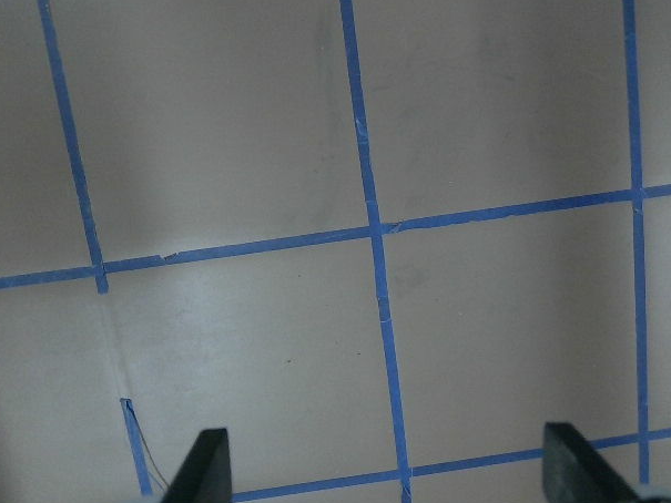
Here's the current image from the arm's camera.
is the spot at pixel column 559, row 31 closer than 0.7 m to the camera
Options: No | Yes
Yes
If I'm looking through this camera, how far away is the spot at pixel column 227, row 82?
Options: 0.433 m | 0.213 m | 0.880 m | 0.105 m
0.433 m
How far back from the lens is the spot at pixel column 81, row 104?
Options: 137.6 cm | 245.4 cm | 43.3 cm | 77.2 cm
43.3 cm
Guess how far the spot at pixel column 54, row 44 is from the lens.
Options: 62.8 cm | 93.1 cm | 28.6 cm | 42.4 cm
42.4 cm
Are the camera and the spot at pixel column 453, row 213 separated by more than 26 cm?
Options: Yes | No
Yes
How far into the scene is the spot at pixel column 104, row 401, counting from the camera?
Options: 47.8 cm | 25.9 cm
47.8 cm
